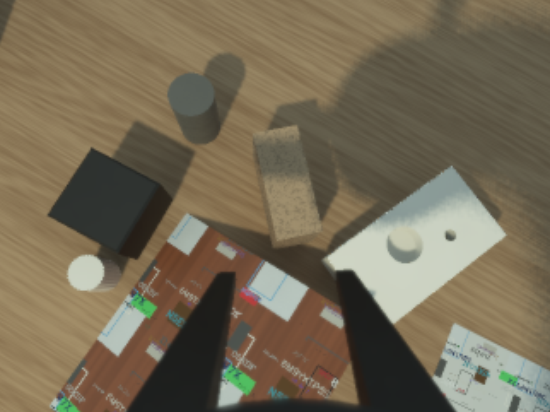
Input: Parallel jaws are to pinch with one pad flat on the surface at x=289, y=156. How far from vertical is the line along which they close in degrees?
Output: 0
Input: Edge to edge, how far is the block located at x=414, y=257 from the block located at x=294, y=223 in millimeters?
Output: 13
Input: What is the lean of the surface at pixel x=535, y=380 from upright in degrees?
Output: 90
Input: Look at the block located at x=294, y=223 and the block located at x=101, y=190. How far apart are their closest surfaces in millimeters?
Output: 56
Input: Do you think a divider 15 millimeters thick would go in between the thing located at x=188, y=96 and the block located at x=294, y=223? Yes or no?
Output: Yes.
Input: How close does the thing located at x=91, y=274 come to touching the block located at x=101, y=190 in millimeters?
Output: 8
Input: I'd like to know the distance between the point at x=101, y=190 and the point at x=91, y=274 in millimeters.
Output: 47
